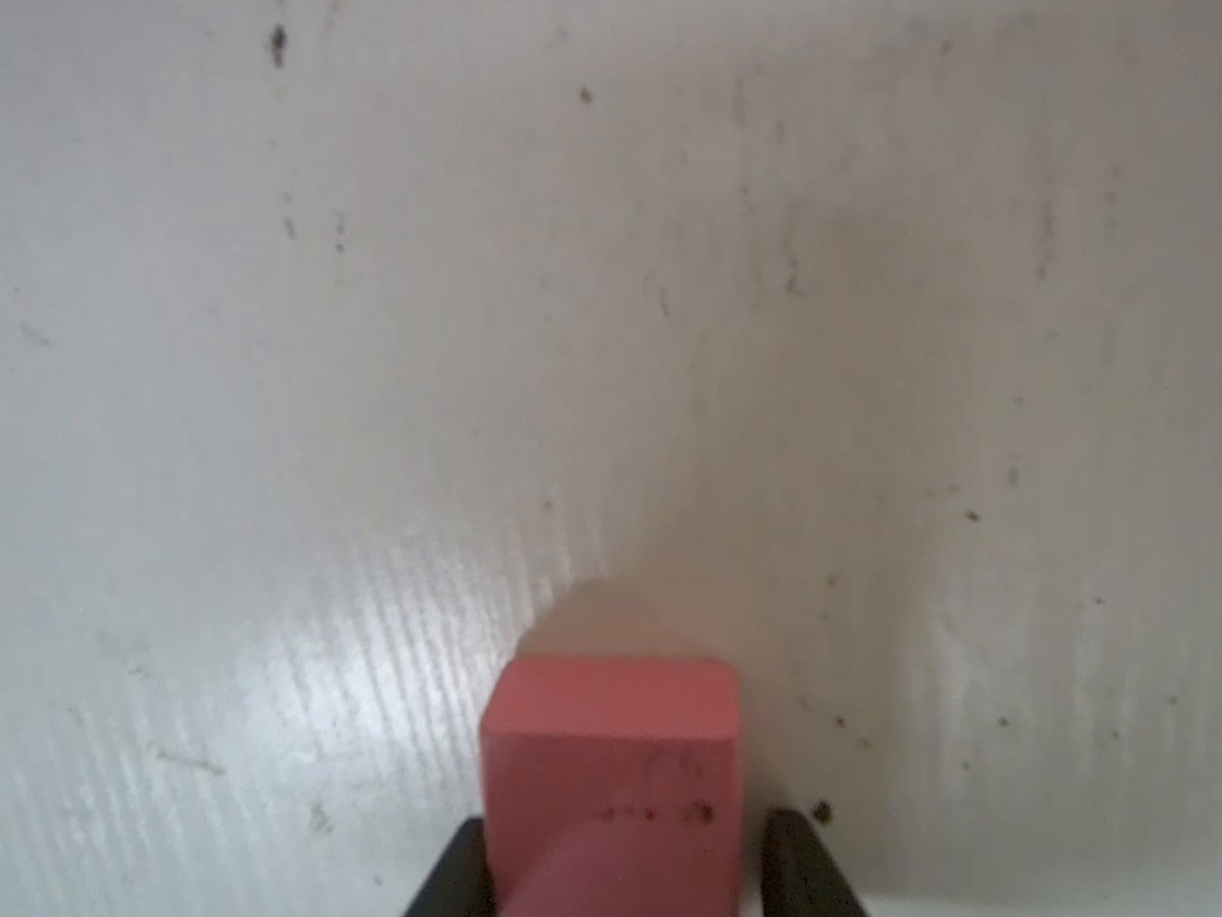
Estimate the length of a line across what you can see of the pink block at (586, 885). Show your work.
Real span: about 2.7 cm
Opposite edges: (494, 885), (739, 885)
Span in pixels = 739 - 494 = 245 px
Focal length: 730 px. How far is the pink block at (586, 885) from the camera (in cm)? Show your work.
Depth = focal length * real span / span in pixels = 730 * 2.7 / 245 = 8.0 cm
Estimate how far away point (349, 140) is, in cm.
8.8
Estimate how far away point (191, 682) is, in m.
0.10
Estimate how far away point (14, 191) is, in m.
0.09
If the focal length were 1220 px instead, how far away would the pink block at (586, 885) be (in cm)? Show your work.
Depth = focal length * real span / span in pixels = 1220 * 2.7 / 245 = 13.4 cm
